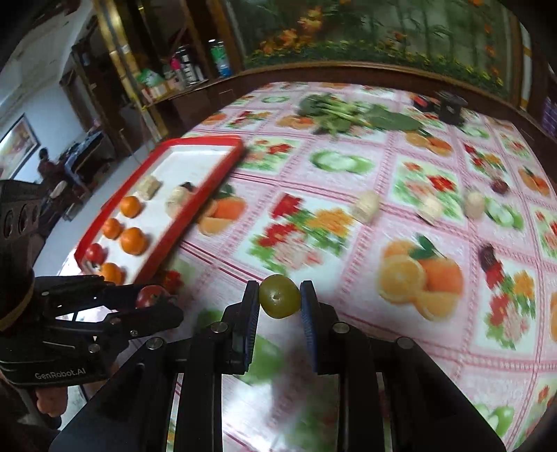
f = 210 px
- Point to a green round fruit.
- (280, 300)
- Estimate the distance from the camera to the spot at pixel (229, 96). Round it. Don't use digits.
- fifty inches
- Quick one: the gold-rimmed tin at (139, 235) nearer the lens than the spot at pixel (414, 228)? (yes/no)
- gold-rimmed tin not found
- How much extra distance from the camera does the spot at pixel (413, 73) have compared with the tray at (205, 184)? Round it. Don't use digits.
- eighteen inches
